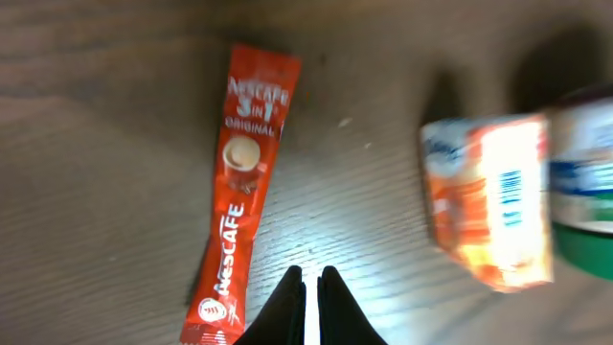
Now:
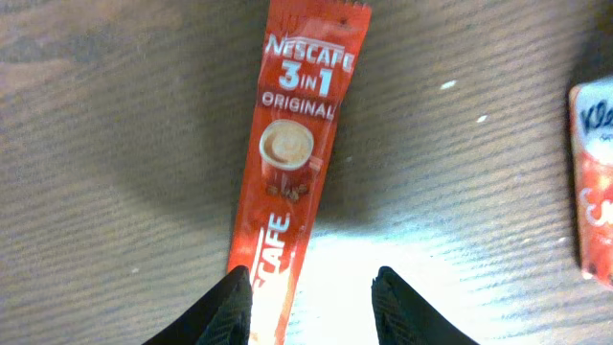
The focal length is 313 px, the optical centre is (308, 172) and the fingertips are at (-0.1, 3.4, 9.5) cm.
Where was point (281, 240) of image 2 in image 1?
[237, 223]
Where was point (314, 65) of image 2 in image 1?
[261, 99]
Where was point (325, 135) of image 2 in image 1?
[268, 147]
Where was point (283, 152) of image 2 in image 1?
[239, 159]
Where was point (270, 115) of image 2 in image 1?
[231, 133]
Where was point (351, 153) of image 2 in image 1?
[280, 169]
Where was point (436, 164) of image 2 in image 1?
[338, 176]
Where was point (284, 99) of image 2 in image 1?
[240, 122]
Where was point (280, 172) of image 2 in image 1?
[237, 173]
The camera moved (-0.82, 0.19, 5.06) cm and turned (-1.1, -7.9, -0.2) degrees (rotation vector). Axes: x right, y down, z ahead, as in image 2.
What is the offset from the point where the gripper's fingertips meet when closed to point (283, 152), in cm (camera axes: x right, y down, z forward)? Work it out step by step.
In image 1: (239, 159)
Lens distortion: small, but the parallax is too slight for a reliable depth
Depth ≈ 10.6 cm
Right of the camera = (x − centre x) × depth / focal length = (283 − 308) × 10.6 / 313 = -0.8 cm
Down from the camera = (y − centre y) × depth / focal length = (152 − 172) × 10.6 / 313 = -0.7 cm
From the fingertips = (right, down, depth) − fingertips = (-0.8, -0.7, 10.6) − (-0.1, 3.4, 9.5) = (-0.7, -4.1, 1.1) cm
Is that point where the fingertips would close? no
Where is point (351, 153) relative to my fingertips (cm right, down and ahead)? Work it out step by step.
In image 1: (280, 169)
Lens distortion: small
Without the rotation = (280, 169) rotated by (1.1, 7.9, 0.2) degrees = (323, 163)
Disparity in x = 323 − 351 = -28 px
Pixels from centre = 323 − 308 = 15 px
Depth = (focal length × move right − pixels from centre × move ahead) / disparity = (313 × (-0.82) − 15 × 5.06) / (-28) = (-256.66 − 75.9) / (-28) = -332.56 / (-28) = 11.9 cm
Right of the camera = (x − centre x) × depth / focal length = (351 − 308) × 11.9 / 313 = 1.6 cm
Down from the camera = (y − centre y) × depth / focal length = (153 − 172) × 11.9 / 313 = -0.7 cm
From the fingertips = (right, down, depth) − fingertips = (1.6, -0.7, 11.9) − (-0.1, 3.4, 9.5) = (1.7, -4.1, 2.4) cm
Is that point where the fingertips would close? no
